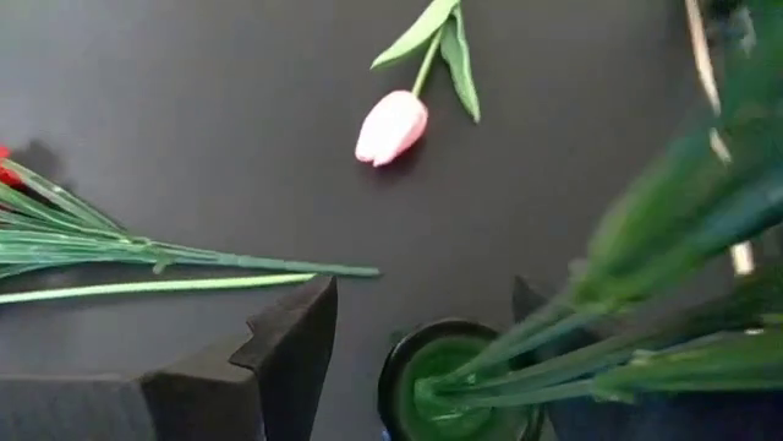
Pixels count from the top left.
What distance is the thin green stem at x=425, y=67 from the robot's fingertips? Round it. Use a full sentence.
The distance separating the thin green stem at x=425, y=67 from the fingertips is 20cm.
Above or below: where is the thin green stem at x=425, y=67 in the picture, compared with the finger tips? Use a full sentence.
In the picture, the thin green stem at x=425, y=67 is above the finger tips.
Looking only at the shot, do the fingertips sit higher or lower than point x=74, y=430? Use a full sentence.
In the shot, the fingertips appear higher than point x=74, y=430.
